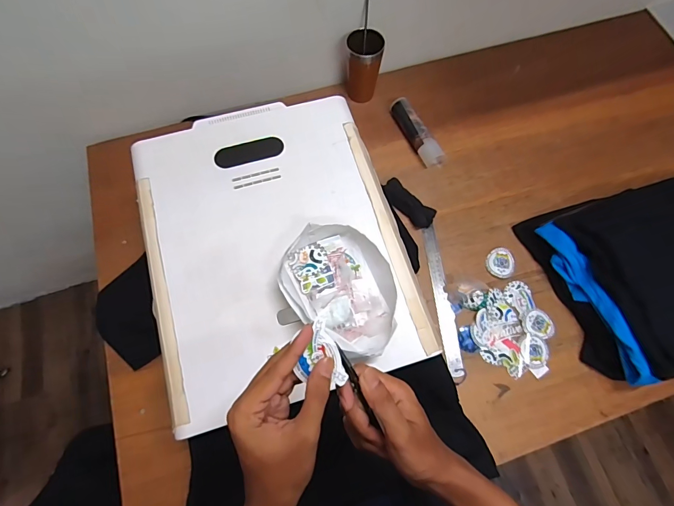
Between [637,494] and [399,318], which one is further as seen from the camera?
[637,494]

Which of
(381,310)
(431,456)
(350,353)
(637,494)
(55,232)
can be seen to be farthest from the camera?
(55,232)

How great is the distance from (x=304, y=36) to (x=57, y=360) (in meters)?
1.530

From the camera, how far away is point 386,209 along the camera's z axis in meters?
0.638

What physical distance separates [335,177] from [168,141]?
1.010 feet

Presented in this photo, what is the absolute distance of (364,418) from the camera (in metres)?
0.348

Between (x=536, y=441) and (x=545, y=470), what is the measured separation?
3.013ft

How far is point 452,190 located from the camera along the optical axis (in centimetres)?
83.6

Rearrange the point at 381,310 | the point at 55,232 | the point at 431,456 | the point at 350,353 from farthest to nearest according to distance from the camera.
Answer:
the point at 55,232 > the point at 381,310 > the point at 350,353 > the point at 431,456

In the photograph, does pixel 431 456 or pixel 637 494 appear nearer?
pixel 431 456

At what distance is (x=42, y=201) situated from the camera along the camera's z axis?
1.494m

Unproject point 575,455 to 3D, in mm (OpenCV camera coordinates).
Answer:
(879, 746, 1367)

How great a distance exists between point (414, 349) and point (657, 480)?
149.2cm

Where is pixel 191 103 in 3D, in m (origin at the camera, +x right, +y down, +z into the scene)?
(-0.373, -0.384, 0.954)

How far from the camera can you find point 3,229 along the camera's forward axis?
1.420m

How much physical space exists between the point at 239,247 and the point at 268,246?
0.045 metres

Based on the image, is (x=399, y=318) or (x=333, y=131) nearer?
(x=399, y=318)

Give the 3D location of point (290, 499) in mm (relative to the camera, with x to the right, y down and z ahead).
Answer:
(-37, 198, 299)

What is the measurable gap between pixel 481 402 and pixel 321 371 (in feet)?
1.601

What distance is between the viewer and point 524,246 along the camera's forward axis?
2.585 ft

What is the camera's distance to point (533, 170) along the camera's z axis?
2.838 feet

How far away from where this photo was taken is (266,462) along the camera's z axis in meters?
0.298

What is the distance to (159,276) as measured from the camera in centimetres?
58.4
